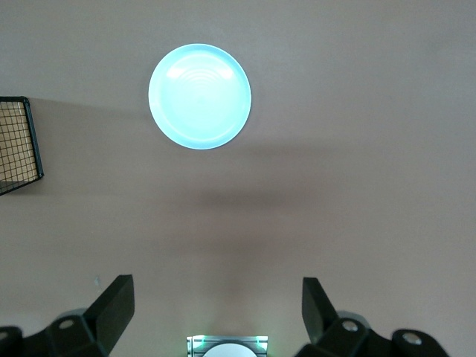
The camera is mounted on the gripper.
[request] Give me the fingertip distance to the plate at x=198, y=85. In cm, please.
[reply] 43.9 centimeters
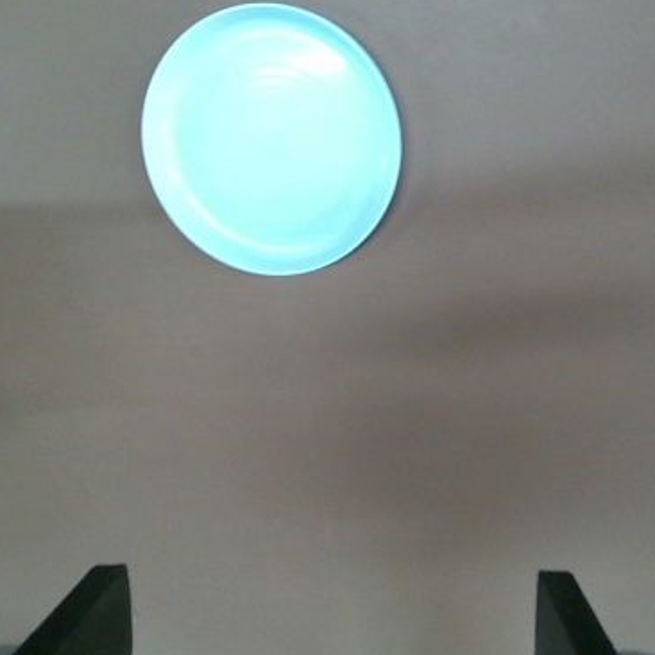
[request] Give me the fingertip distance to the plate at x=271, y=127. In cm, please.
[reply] 39.9 centimeters
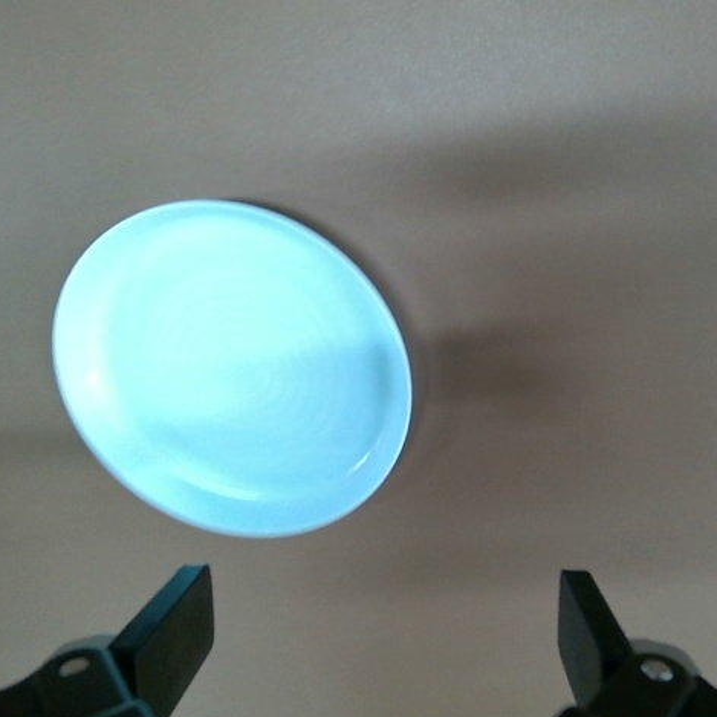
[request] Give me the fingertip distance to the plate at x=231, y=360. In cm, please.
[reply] 18.9 centimeters
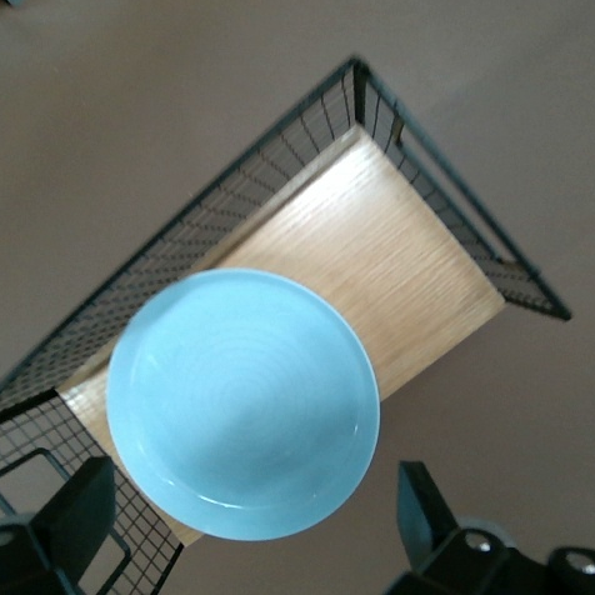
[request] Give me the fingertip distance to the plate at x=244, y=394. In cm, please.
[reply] 17.3 centimeters
